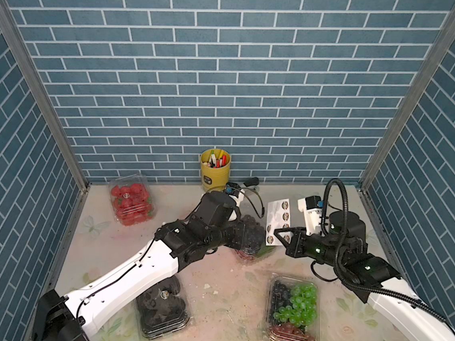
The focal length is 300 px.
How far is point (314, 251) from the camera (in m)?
0.661
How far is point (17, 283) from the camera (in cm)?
85.7
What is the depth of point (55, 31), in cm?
82.5
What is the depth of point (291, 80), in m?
0.936
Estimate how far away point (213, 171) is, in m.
1.113
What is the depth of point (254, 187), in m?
1.199
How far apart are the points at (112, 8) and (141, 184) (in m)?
0.558
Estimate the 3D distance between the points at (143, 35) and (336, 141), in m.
0.756
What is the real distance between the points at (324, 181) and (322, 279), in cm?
72.2
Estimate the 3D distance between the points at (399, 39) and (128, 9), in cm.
76.2
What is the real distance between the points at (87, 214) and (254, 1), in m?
0.893
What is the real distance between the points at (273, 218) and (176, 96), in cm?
52.4
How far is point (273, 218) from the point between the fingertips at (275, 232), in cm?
3.6
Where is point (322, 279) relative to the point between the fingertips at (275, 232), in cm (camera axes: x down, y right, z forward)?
9.5, 7.8, -12.1
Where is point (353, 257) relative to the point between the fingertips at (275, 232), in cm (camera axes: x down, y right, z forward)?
3.7, 11.7, -18.3
